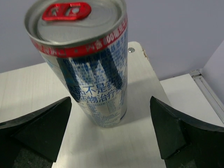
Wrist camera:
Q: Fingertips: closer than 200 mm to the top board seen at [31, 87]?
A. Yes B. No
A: A.
